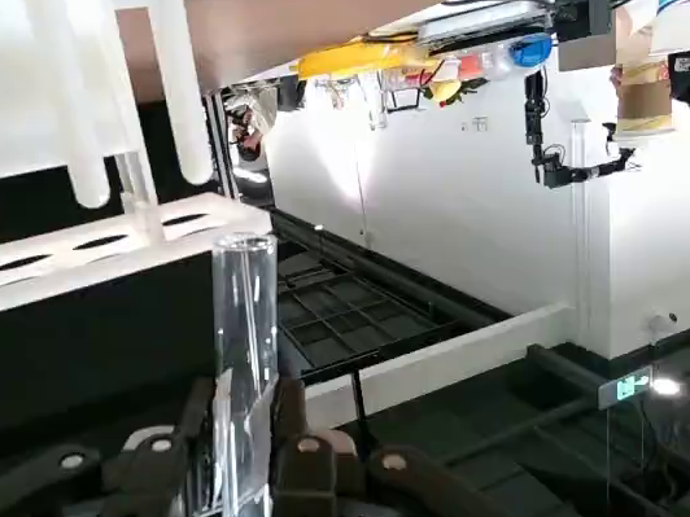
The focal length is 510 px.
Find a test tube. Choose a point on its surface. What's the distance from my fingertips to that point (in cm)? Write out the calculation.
Where the fingertips would meet: pixel (250, 404), depth ≈ 15.6 cm
Test tube: pixel (244, 267), depth ≈ 13.6 cm
Forward = object depth - fingertip depth = 13.6 - 15.6 = -2.0 cm
Right of the fingertips ≈ -0.1 cm
Down from the fingertips ≈ -4.4 cm
Distance = sqrt(forward^2 + right^2 + down^2) = sqrt((-2.0)^2 + (-0.1)^2 + (-4.4)^2) = 4.8 cm
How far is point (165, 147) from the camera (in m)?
1.280
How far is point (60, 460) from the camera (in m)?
0.102
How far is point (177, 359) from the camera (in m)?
1.399
